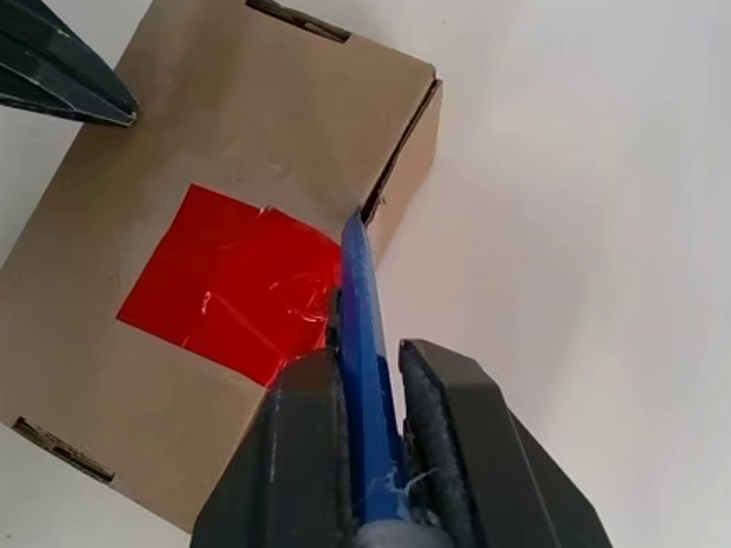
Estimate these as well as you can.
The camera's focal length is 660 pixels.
the surface at (368, 405) or the surface at (275, 97) nearer to camera
Answer:
The surface at (368, 405)
the surface at (472, 12) or the tape seen at (225, 277) nearer to camera
Answer:
The tape seen at (225, 277)
depth from camera for the surface at (44, 408)
Answer:
Approx. 0.168 m
What distance separates the surface at (273, 55) from the camera?
Answer:
Approx. 0.193 m
is the surface at (320, 117) further away than 0.1 m from cam
(yes/no)
Answer:
Yes
Distance of the surface at (92, 242) from the lens?
Answer:
Approx. 0.178 m
Measure the straight-line distance from the surface at (273, 55) to the tape seen at (225, 277).
Answer:
Approx. 0.068 m
